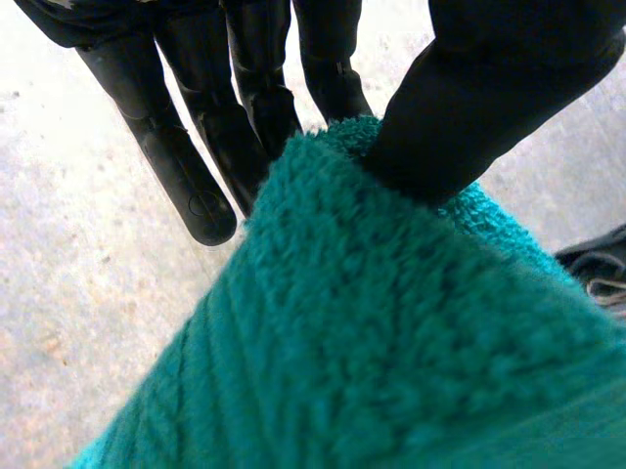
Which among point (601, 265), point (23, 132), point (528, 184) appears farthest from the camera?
point (528, 184)

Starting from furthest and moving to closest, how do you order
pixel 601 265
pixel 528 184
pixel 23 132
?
pixel 528 184
pixel 23 132
pixel 601 265

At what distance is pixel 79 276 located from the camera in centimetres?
58.4

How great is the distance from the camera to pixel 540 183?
38.64 inches

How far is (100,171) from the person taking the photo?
2.054ft

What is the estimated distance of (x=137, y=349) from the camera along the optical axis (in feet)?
1.94

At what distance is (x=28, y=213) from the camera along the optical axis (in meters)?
0.58

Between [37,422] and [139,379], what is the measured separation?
13.5 centimetres

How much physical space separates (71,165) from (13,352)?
291 mm

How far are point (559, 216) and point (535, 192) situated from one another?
0.09 meters

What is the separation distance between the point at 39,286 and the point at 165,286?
176 millimetres

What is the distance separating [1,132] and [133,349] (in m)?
0.39

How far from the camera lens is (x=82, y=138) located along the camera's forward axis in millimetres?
627

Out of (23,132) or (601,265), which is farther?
(23,132)

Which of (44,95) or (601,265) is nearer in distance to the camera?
(601,265)

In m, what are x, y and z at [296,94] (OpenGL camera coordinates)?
(-0.035, 0.296, -0.788)

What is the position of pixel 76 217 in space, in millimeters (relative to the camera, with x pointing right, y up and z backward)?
(-373, 32, -600)

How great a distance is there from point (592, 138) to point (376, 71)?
705mm

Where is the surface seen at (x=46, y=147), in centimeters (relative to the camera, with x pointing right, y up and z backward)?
(-42.6, 14.5, -60.6)

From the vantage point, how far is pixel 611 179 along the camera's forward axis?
3.579 feet

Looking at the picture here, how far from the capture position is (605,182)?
1077 millimetres

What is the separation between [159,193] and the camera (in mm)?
653
